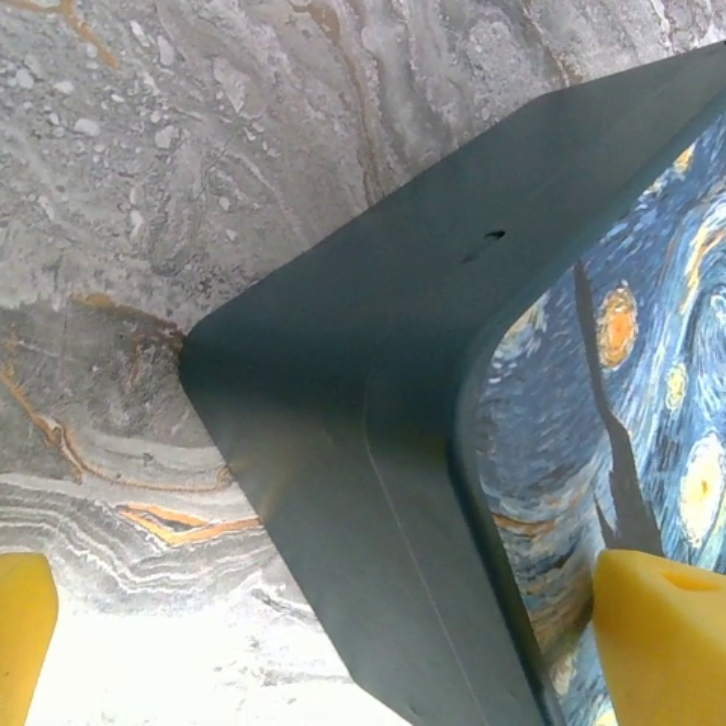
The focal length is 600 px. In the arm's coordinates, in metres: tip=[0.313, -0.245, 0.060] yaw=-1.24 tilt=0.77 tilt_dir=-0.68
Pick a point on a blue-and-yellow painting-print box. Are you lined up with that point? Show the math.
Blue-and-yellow painting-print box: at (392, 456)
Going straight down, the gripper lands at: (179, 513)
Error right in the picture ≈ -0.003 m
Error up in the picture ≈ 0.024 m
Picture right, in the arm's axes = (cos(yaw), sin(yaw)) = (cos(-1.24), sin(-1.24)) = (0.325, -0.946)
Picture up, in the arm's axes = (-sin(yaw), cos(yaw)) = (0.946, 0.325)
Move = error right × picture right + error up × picture up = -0.003 × (0.325, -0.946) + 0.024 × (0.946, 0.325) = (0.022, 0.011) m
Target = tip + move = (0.313, -0.245) + (0.022, 0.011) = (0.335, -0.234) m
Distance to move = √(0.022² + 0.011²) = 0.025 m
Lined up (within 0.02 m)? 0.025 ≥ 0.02, so no
